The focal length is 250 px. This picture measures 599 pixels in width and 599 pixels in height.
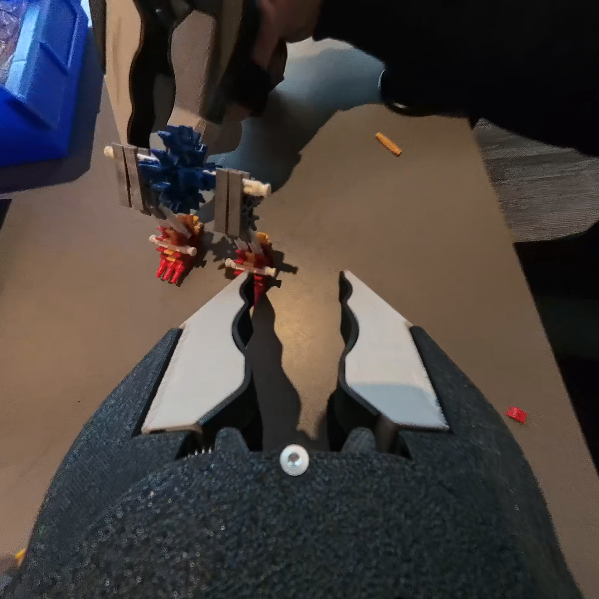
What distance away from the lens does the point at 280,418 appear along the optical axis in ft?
0.492

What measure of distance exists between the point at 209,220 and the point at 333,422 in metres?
0.166

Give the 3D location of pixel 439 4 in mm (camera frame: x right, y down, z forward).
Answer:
(90, -190, 162)

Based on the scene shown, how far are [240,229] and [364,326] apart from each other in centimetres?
7.7

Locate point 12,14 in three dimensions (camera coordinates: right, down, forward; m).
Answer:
(-0.249, -0.247, 0.218)

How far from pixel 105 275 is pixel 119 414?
0.161m

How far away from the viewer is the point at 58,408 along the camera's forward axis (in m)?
0.158

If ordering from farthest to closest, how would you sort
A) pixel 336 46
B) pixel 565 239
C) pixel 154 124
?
pixel 336 46
pixel 565 239
pixel 154 124

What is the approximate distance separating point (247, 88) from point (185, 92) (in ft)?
0.110

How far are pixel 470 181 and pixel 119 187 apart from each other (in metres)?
0.231

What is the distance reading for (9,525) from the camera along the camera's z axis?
0.141m

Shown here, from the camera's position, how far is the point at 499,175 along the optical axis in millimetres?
1020

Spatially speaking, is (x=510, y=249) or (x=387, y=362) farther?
(x=510, y=249)

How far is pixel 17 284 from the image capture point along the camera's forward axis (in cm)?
18.5

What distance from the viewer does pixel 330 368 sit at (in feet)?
0.514

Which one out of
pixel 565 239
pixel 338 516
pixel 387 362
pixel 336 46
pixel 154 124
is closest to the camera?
pixel 338 516

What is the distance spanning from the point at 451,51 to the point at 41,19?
30.8 cm

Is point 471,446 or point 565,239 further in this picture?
point 565,239

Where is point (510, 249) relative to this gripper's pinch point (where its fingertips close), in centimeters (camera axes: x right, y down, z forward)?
(14.5, -1.9, 2.0)

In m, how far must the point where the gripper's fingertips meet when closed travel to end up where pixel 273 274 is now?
0.018

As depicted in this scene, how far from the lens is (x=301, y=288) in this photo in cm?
17.3

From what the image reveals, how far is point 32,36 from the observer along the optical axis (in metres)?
0.183

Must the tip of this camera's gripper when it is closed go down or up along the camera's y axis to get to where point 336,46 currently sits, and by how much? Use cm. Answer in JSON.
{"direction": "up", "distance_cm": 22.6}

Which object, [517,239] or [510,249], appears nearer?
[510,249]

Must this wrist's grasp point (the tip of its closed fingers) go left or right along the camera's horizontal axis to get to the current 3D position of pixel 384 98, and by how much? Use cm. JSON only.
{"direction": "right", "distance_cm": 7.3}

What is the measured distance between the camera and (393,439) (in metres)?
0.063

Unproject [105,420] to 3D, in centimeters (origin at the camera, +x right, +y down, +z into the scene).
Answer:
(-4.8, 3.0, 6.2)
